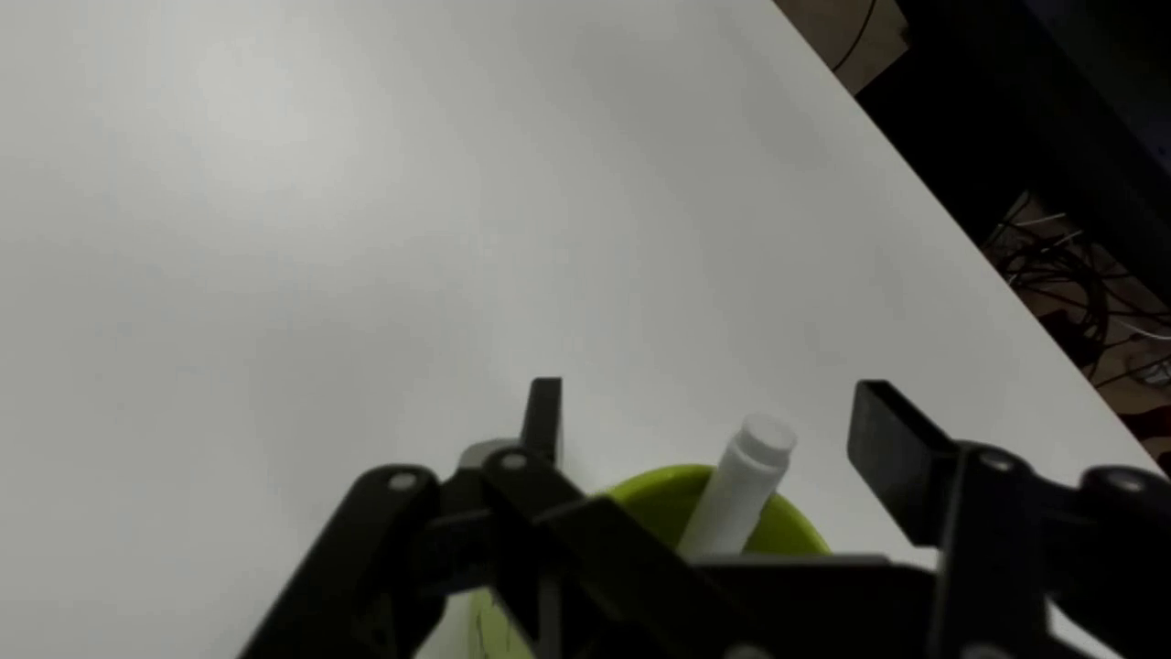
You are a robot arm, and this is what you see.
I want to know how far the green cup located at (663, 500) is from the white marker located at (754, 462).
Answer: approximately 0.032 metres
